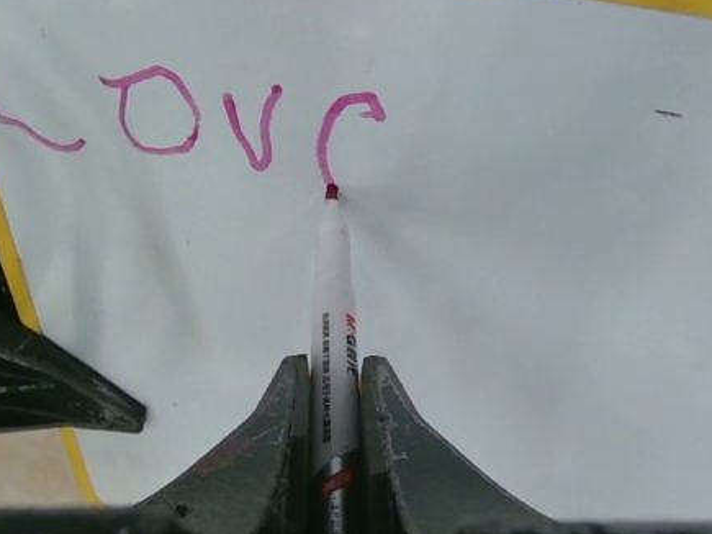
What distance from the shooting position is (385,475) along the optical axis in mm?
81

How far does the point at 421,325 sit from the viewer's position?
8.48 inches

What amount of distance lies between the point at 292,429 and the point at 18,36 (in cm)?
13.2

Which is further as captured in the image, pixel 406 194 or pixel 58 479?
pixel 58 479

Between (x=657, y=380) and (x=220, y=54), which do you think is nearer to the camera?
(x=220, y=54)

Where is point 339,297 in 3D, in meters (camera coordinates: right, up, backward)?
(-0.003, -0.006, -0.147)

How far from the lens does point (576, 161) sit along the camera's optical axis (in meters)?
0.169

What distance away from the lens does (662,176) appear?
0.552 ft

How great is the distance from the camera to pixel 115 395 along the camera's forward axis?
0.260m

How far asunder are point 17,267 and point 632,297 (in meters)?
0.189

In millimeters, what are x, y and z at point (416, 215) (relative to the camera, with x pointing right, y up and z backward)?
(16, 14, -188)

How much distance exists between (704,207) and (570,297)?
4.3 cm

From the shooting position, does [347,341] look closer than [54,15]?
Yes

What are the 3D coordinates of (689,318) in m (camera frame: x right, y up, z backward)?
(0.094, -0.014, -0.197)

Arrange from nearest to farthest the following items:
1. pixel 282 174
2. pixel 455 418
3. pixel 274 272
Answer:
pixel 282 174, pixel 274 272, pixel 455 418

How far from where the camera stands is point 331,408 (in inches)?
4.15

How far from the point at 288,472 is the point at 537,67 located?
0.110 meters

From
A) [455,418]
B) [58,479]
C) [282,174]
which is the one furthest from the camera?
[58,479]

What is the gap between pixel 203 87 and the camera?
0.568 feet

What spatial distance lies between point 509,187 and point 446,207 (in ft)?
0.057

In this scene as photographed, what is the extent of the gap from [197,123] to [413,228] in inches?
2.46

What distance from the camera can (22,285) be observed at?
0.767 ft

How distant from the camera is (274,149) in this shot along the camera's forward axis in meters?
0.182
